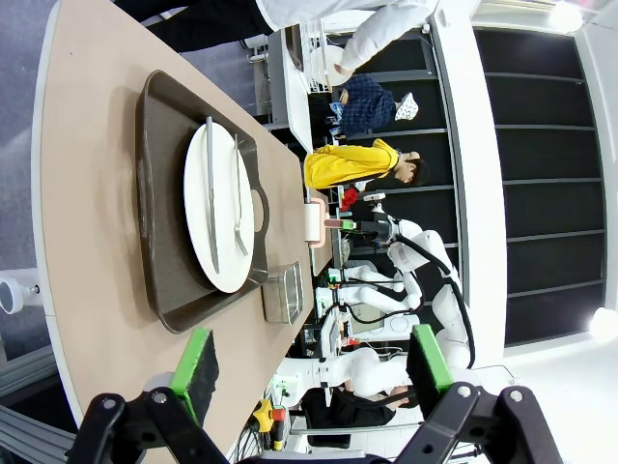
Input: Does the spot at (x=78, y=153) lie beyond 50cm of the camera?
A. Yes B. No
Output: B. No
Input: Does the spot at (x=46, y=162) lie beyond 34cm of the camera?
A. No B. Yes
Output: A. No
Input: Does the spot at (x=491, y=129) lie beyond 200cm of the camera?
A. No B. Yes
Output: B. Yes
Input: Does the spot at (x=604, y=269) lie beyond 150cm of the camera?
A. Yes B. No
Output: A. Yes
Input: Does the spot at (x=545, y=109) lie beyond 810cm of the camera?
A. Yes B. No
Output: B. No
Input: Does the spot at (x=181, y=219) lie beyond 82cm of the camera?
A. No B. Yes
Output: A. No
